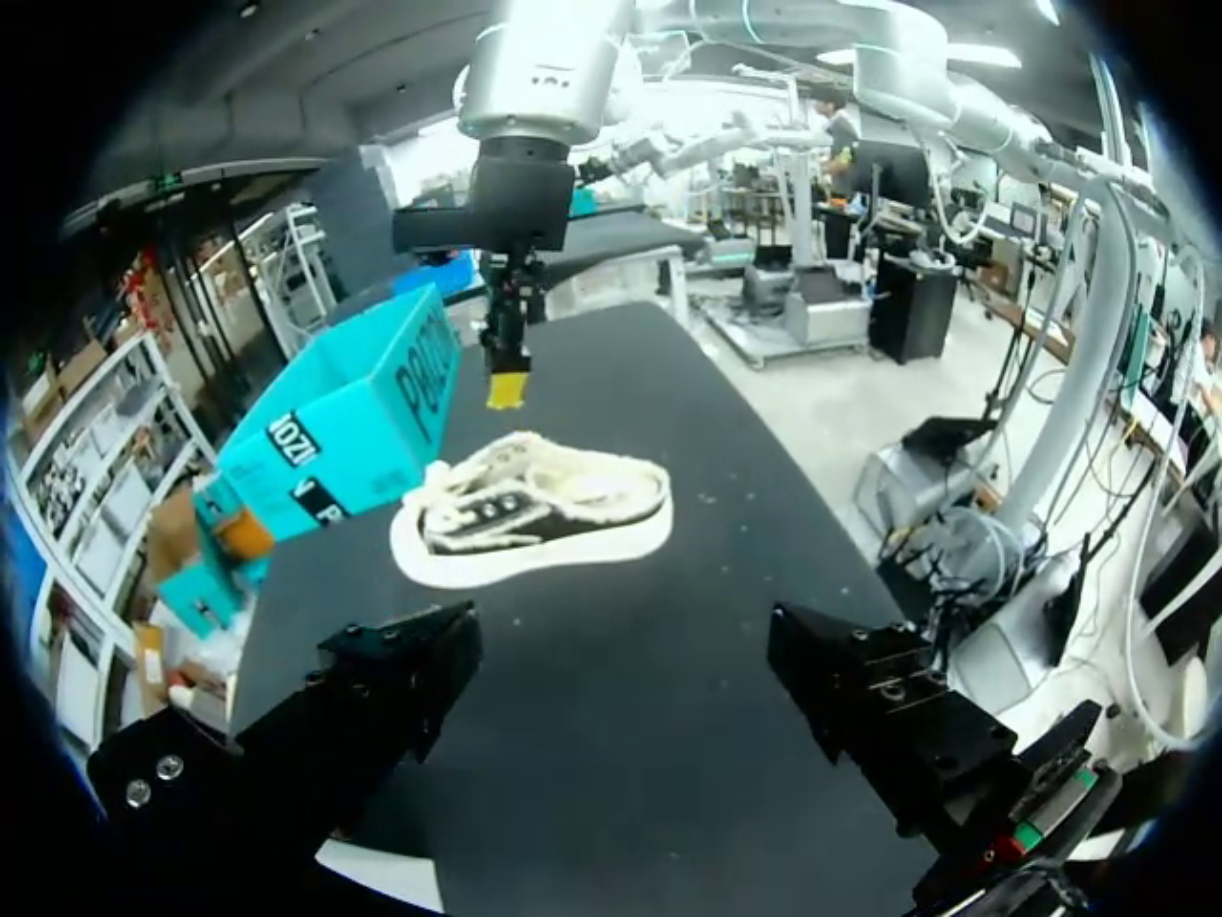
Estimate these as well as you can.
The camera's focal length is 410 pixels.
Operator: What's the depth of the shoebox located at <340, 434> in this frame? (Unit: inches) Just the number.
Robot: 14.1
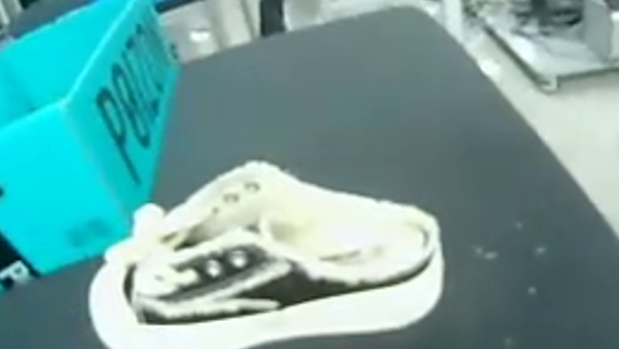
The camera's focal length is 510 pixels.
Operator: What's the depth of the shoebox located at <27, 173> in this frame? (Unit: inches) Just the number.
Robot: 14.1
